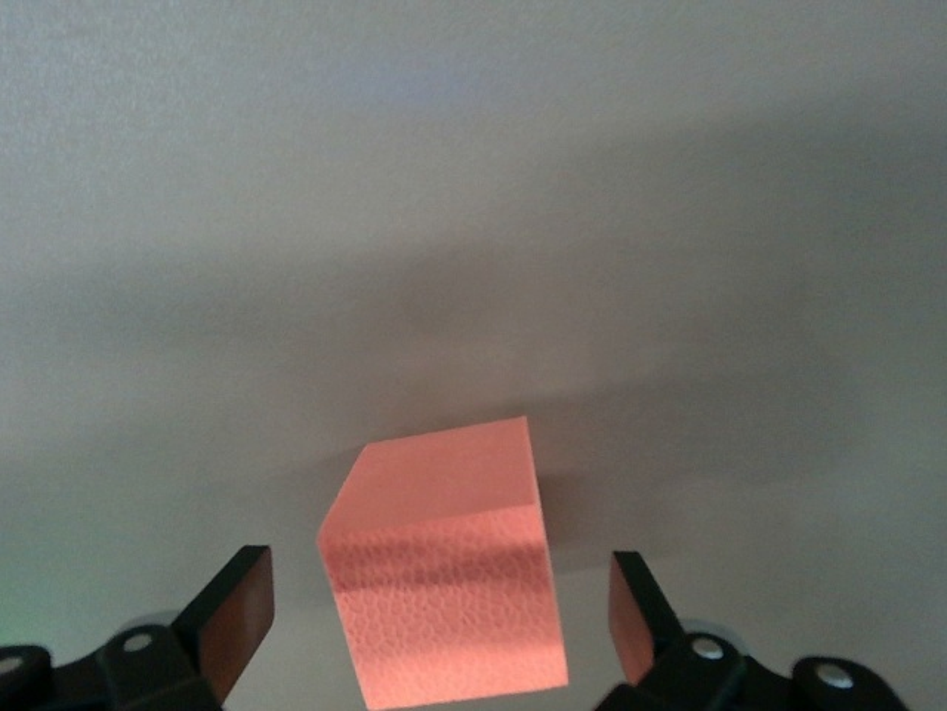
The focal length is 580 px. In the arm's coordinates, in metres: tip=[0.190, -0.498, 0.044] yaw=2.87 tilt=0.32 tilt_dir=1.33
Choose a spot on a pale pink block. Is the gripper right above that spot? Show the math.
Pale pink block: pixel (432, 536)
Spot straight below the gripper: (442, 578)
Gap right in the image: about -0.001 m
Gap up in the image: about 0.025 m
Image right, in the arm's axes = (cos(yaw), sin(yaw)) = (cos(2.87), sin(2.87)) = (-0.963, 0.268)
Image up, in the arm's axes = (-sin(yaw), cos(yaw)) = (-0.268, -0.963)
Move = gap right * image right + gap up * image up = -0.001 * (-0.963, 0.268) + 0.025 * (-0.268, -0.963) = (-0.006, -0.024) m
Goal = tip + move = (0.190, -0.498) + (-0.006, -0.024) = (0.184, -0.522) m
Distance to move = sqrt((-0.006)^2 + (-0.024)^2) = 0.025 m
Lined up (within 0.02 m)? 0.025 >= 0.02, so no
